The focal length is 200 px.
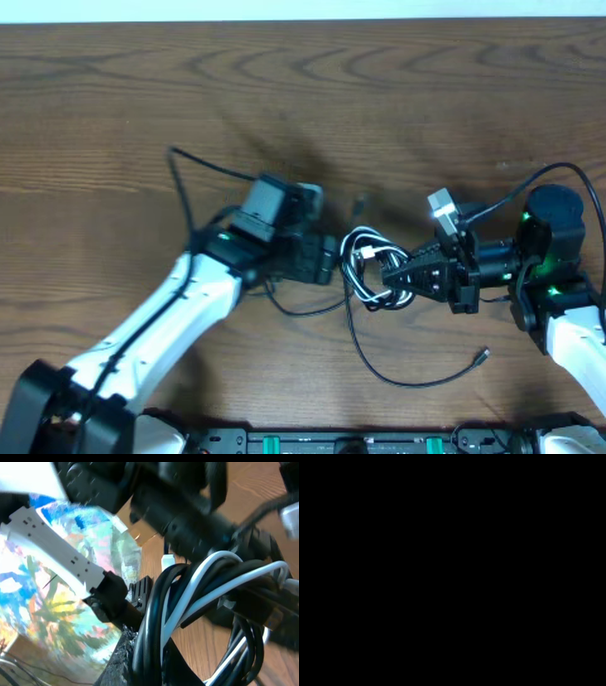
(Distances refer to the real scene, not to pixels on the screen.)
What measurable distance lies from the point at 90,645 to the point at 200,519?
1.431m

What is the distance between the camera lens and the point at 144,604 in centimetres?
51.2

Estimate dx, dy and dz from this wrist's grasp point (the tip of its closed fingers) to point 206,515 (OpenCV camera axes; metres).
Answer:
(0.055, -0.086, 0.087)

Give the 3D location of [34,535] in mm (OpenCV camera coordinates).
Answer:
(-198, -66, 334)

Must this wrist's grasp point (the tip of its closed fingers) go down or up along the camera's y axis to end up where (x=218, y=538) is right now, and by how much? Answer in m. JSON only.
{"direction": "up", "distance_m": 0.066}

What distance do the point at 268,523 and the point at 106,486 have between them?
42.7 centimetres

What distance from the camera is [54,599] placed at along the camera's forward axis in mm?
1203

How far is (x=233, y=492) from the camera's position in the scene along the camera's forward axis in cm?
71.6

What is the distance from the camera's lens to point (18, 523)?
1.059 ft

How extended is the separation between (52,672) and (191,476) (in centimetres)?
184.3

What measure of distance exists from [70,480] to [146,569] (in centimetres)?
55.9

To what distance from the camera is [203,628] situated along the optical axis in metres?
0.376

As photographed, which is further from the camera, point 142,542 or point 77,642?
point 77,642

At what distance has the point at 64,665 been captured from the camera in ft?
5.016

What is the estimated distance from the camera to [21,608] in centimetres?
123.8

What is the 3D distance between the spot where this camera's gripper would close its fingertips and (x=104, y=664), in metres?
1.603

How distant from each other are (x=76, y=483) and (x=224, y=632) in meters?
0.307

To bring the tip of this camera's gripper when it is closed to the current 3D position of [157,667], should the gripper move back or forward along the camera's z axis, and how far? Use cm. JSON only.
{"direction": "back", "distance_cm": 2.9}

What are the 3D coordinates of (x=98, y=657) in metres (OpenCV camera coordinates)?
(-0.382, 0.616, 1.478)

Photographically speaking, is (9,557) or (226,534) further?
(9,557)

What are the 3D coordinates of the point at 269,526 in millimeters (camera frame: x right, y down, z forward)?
(266, -105, 460)

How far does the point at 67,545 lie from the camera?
372 mm

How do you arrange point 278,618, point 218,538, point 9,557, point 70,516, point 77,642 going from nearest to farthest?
point 278,618, point 218,538, point 70,516, point 9,557, point 77,642

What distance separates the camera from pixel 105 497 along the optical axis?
0.183m

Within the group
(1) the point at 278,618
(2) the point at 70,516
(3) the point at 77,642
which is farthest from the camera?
(3) the point at 77,642

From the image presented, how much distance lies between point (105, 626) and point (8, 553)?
28.05 inches

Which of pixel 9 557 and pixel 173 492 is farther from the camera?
pixel 9 557
